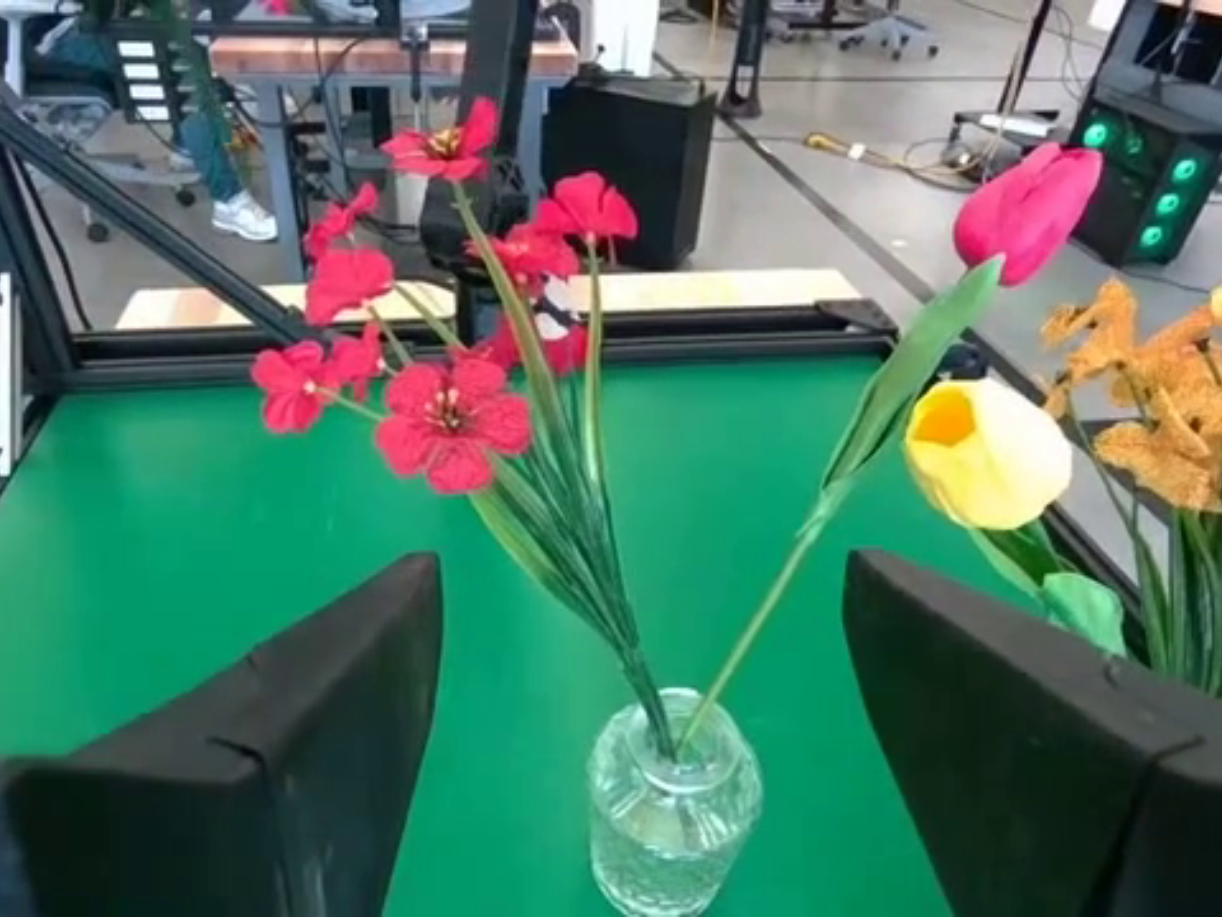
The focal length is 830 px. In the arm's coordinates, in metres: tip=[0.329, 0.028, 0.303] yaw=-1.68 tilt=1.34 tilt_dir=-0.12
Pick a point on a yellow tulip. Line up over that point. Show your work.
Yellow tulip: pixel (986, 454)
Where the gripper would land: below the image
Error right in the image ~ 0.088 m
Error up in the image ~ 0.075 m
Image right, in the arm's axes = (cos(yaw), sin(yaw)) = (cos(-1.68), sin(-1.68)) = (-0.109, -0.994)
Image up, in the arm's axes = (-sin(yaw), cos(yaw)) = (0.994, -0.109)
Move = error right * image right + error up * image up = 0.088 * (-0.109, -0.994) + 0.075 * (0.994, -0.109) = (0.065, -0.096) m
Goal = tip + move = (0.329, 0.028) + (0.065, -0.096) = (0.394, -0.068) m
Length of the move = sqrt(0.065**2 + (-0.096)**2) = 0.116 m
Lined up before the move (within 0.02 m)? 0.116 >= 0.02, so no
